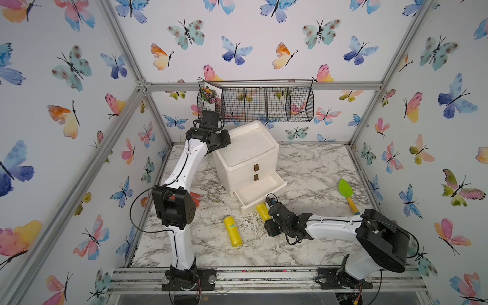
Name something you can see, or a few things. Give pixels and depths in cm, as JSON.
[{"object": "yellow trash bag roll", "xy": [236, 240], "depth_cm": 81.3}, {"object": "white top drawer", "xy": [256, 166], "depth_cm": 85.5}, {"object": "aluminium base rail", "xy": [119, 281], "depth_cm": 76.1}, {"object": "red work glove", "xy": [196, 197], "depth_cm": 99.2}, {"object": "white three-drawer cabinet", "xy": [247, 166], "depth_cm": 82.4}, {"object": "seed packet in basket", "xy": [210, 94], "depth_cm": 89.7}]
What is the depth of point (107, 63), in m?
0.755
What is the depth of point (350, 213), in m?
0.933
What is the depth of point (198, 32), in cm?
79.9
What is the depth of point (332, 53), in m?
0.858
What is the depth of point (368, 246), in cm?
44.9
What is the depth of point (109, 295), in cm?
72.8
